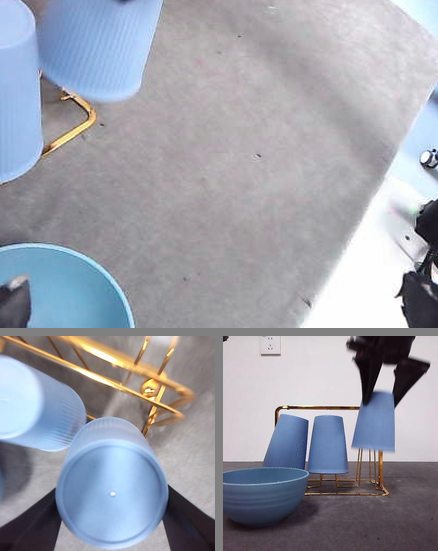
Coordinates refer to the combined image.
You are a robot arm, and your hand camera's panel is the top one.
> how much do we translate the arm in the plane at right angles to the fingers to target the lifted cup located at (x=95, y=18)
left: 82 millimetres, up: 51 millimetres
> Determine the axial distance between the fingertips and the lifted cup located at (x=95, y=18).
~239 millimetres
